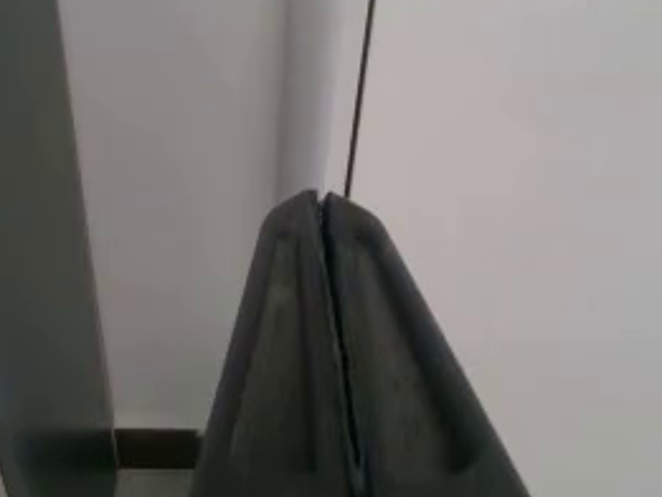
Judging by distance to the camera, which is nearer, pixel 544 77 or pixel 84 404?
pixel 544 77

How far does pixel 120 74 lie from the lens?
0.602m

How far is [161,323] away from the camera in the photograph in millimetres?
753

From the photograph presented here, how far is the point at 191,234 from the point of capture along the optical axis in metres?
0.692

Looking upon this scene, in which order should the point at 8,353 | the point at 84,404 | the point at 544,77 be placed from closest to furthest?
the point at 544,77, the point at 8,353, the point at 84,404

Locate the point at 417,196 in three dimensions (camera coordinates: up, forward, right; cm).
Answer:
(2.3, 37.5, 3.7)

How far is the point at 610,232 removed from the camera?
0.397 m

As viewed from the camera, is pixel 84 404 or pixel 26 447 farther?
pixel 84 404

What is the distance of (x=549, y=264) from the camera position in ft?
1.336

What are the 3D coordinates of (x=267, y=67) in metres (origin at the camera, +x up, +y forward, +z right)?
(0.134, 0.610, -0.048)

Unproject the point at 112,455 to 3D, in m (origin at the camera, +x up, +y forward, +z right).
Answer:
(-0.210, 0.823, -0.223)

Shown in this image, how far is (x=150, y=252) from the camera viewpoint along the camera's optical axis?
699 mm

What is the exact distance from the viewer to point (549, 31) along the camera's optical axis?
332 millimetres

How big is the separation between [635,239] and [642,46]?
99 millimetres

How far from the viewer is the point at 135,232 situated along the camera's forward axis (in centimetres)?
68.4

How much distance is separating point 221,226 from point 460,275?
0.326 m

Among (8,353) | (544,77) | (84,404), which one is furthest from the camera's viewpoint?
(84,404)

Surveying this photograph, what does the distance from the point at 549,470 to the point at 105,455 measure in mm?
453

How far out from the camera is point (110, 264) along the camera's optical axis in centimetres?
70.4

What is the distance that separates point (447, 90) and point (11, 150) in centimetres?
25.6

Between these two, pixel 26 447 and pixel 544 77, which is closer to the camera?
pixel 544 77

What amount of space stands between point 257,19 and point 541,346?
30.5cm

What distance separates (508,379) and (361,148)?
0.168m
